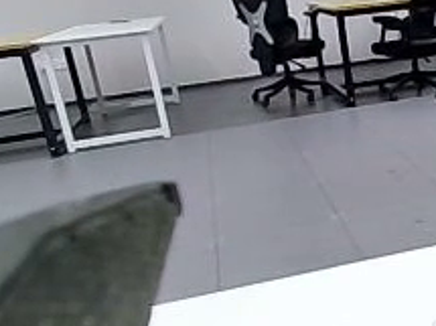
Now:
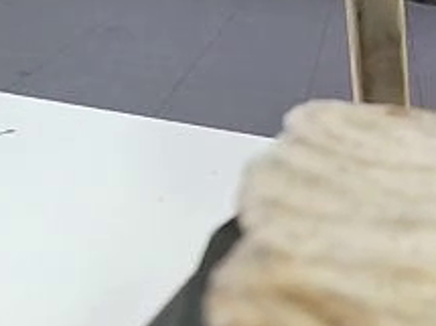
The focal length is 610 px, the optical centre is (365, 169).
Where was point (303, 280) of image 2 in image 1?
moved
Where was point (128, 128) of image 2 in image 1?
out of view
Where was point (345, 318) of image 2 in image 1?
moved
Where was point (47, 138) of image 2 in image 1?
out of view
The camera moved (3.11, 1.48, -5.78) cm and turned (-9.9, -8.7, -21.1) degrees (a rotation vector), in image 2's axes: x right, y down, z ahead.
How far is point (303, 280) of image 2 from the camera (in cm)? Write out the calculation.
Match in image 1: it moved, so can't triangulate
Depth by eye ~ 6.3 cm
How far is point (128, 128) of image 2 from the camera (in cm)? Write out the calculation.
Match in image 1: out of view, so can't triangulate
Depth by eye ~ 51.8 cm
